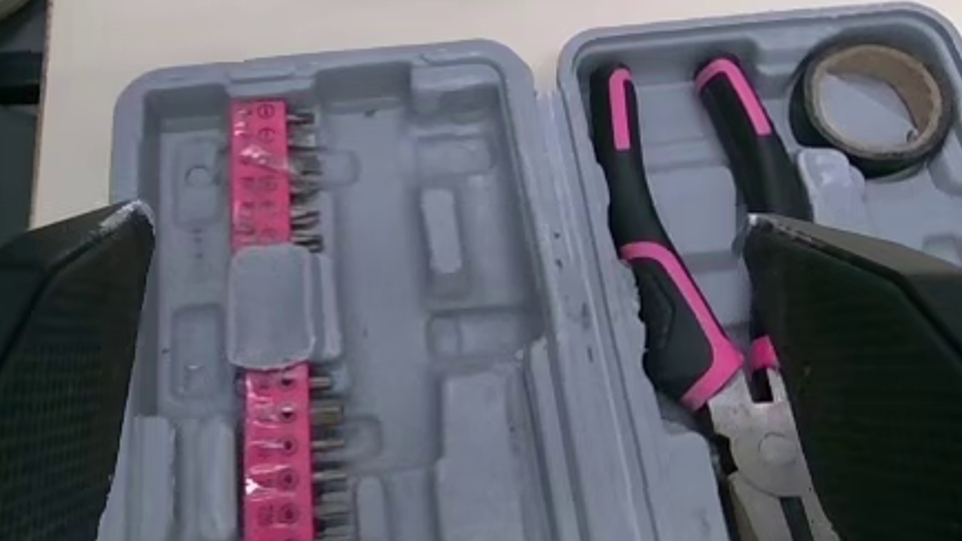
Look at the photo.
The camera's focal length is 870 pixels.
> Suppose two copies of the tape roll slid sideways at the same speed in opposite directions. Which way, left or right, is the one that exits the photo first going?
Right.
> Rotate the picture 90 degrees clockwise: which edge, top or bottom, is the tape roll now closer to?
Bottom.
